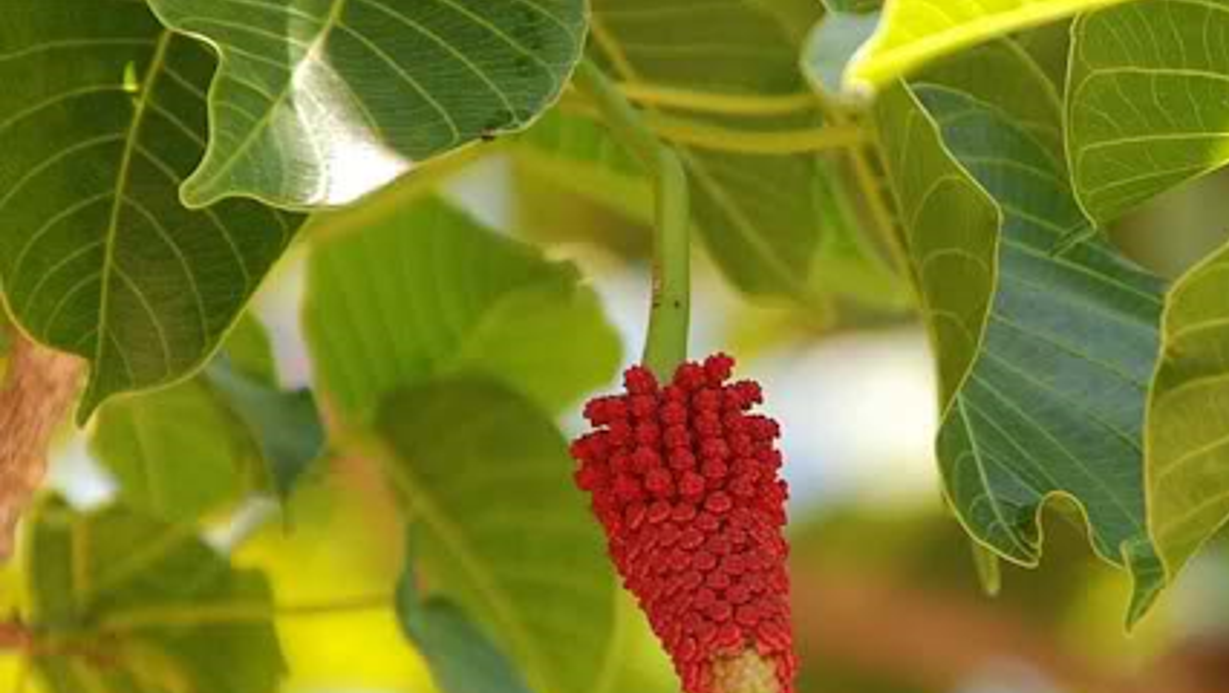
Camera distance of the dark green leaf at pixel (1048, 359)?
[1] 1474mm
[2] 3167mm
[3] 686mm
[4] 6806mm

3

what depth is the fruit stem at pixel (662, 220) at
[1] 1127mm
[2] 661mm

2

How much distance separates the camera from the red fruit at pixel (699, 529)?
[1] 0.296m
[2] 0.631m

2

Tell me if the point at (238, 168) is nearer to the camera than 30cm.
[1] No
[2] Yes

1

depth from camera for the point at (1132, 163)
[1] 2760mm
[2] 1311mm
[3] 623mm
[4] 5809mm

3

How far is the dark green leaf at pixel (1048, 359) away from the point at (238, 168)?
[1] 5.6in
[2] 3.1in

1

